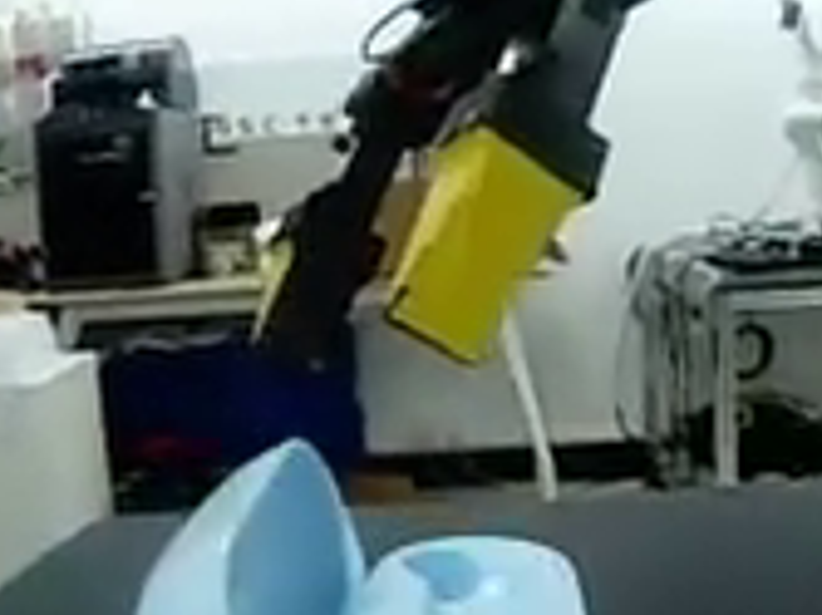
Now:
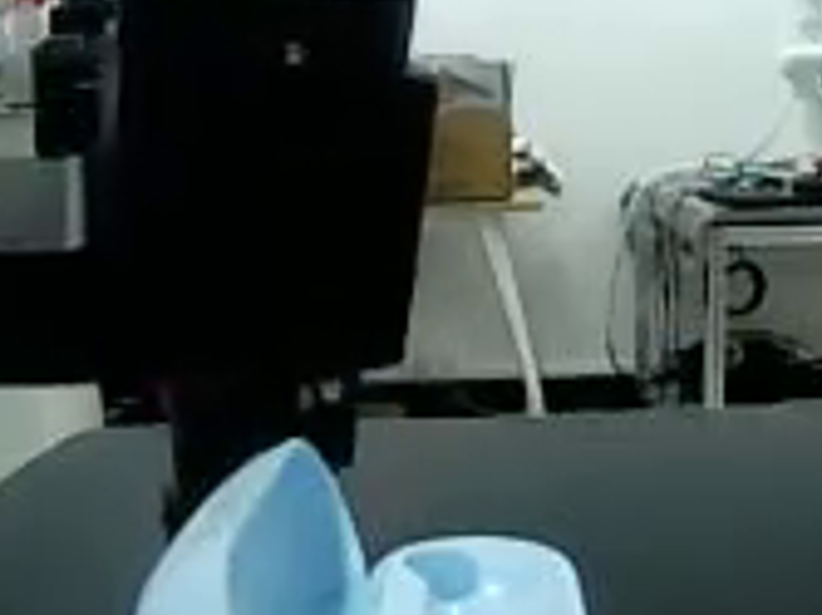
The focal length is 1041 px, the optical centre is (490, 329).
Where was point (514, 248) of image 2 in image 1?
[522, 318]
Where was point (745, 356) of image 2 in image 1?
[755, 419]
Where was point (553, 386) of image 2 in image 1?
[563, 452]
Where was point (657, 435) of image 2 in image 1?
[686, 512]
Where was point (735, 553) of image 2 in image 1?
out of view
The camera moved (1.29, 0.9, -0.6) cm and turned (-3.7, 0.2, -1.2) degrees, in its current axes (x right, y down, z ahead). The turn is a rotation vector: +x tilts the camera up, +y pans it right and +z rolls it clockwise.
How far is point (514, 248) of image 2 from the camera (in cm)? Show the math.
Same point in image 1: (522, 318)
Lens distortion: small
With the camera's turn undone = (522, 318) rotated by (3.7, -0.2, 1.2) degrees = (519, 251)
Disparity in x = 519 - 514 = 5 px, too small to triangulate
Depth ≈ 306.1 cm
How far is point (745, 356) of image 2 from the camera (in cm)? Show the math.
Same point in image 1: (755, 419)
Lens distortion: small
With the camera's turn undone = (755, 419) rotated by (3.7, -0.2, 1.2) degrees = (749, 357)
Disparity in x = 749 - 745 = 4 px, too small to triangulate
Depth ≈ 285.1 cm
